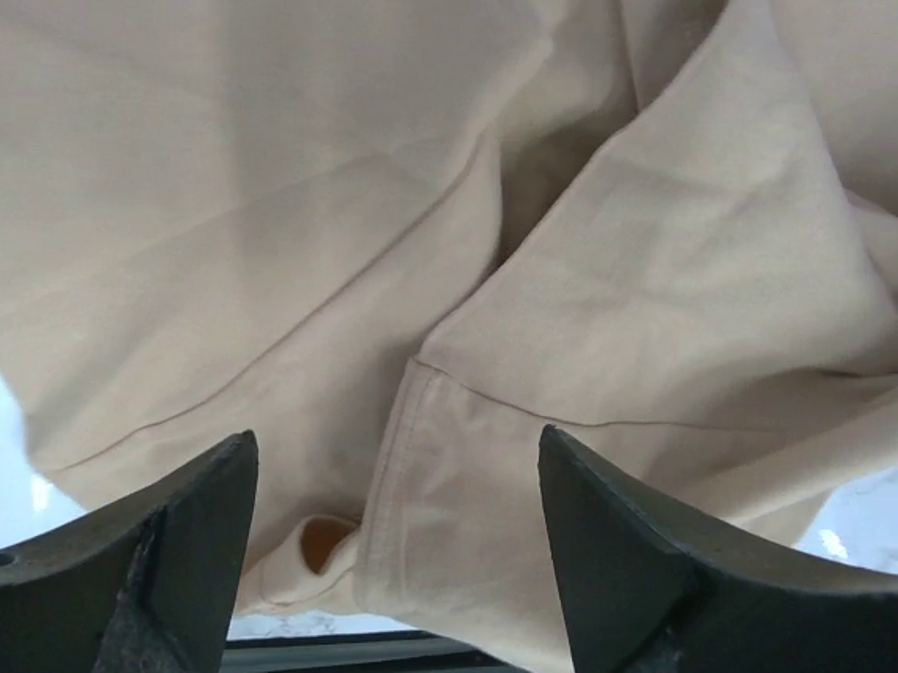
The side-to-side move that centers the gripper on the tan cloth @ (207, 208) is 2 inches left.
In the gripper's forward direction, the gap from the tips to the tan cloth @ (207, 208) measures 3 inches.
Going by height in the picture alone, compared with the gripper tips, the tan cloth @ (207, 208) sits higher.
